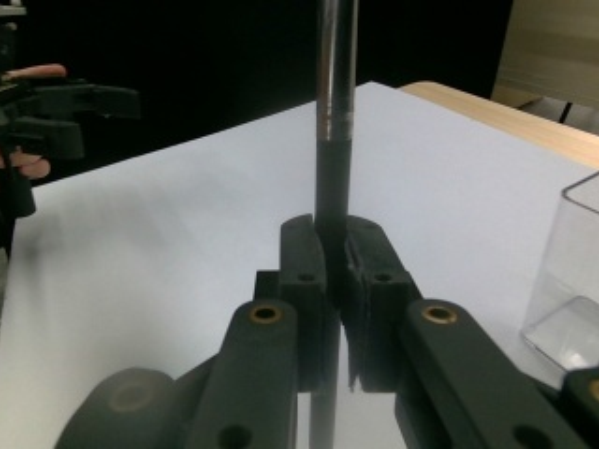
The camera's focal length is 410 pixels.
**From where the camera sits, does the spot at pixel [420, 217] lie nearer than the spot at pixel [66, 406]?**
No

**From where the camera sits, does the spot at pixel [298, 195] lie nearer than the spot at pixel [248, 98]?**
Yes

**From where the camera sits, does the spot at pixel [345, 130] lie nearer than the spot at pixel [137, 292]?**
Yes

**How far is the spot at pixel [214, 173] from me, looking through this camera? (in m) No need to be exact. Tell me briefly.**
The camera is 0.45 meters from the spot at pixel [214, 173].

**I need the actual distance from the spot at pixel [248, 98] to the spot at pixel [214, 173], not the on-screen one. (in m) No need to be exact. Tell me briefly.**
About 0.49 meters, straight-line.

